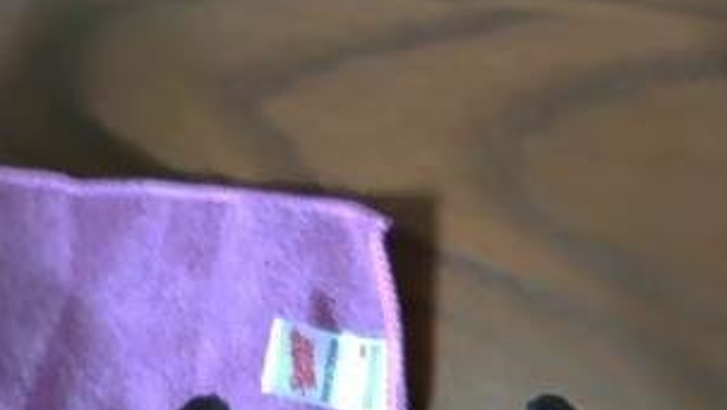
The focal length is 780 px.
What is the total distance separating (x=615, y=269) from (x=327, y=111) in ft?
0.33

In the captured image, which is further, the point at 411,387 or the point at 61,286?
the point at 61,286

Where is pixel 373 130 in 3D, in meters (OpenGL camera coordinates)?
(0.003, 0.022, -0.234)

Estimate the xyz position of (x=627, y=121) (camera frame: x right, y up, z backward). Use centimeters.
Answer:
(6.8, 2.2, -19.8)

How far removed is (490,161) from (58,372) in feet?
0.56

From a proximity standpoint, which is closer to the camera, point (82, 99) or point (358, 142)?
point (358, 142)

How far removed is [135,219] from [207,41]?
0.220 ft

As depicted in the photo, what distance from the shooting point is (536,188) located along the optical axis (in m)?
0.21

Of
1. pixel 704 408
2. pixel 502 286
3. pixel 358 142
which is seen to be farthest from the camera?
pixel 358 142

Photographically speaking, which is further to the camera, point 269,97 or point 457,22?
point 269,97

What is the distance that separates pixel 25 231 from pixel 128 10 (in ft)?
0.30

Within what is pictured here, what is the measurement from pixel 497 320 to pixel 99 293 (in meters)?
0.14

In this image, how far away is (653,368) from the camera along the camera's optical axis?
18.5 centimetres

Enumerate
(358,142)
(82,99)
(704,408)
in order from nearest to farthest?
(704,408) → (358,142) → (82,99)

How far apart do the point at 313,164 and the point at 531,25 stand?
7.8 centimetres

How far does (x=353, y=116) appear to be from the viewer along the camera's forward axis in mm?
238

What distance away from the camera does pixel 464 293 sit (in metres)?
0.21

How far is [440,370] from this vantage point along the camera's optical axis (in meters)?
0.21

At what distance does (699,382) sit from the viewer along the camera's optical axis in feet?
0.59

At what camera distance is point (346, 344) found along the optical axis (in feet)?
0.74

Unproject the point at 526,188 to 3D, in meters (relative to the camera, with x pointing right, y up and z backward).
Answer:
(0.044, 0.005, -0.208)

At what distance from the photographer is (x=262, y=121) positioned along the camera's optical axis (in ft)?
0.84

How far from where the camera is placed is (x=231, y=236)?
25.1 centimetres
